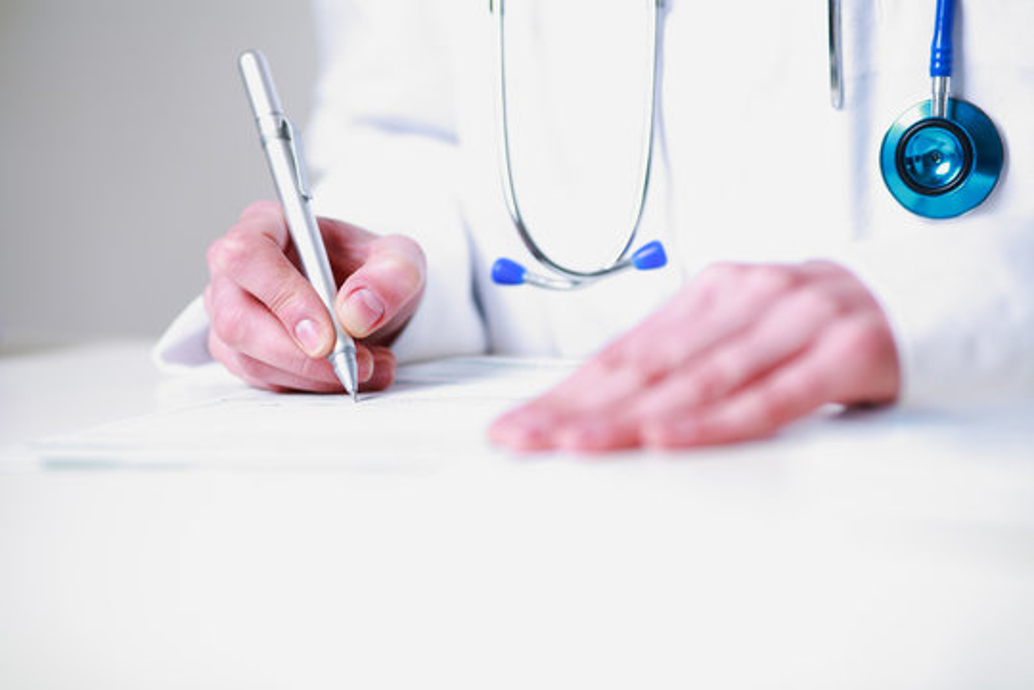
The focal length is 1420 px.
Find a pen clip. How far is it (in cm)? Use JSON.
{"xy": [295, 158], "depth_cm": 52.7}
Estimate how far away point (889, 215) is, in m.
0.530
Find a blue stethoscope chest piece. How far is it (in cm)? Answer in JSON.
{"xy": [941, 160], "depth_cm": 50.8}
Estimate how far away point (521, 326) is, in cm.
65.3
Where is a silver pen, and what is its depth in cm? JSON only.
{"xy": [297, 204], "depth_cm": 52.0}
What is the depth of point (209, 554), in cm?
36.4
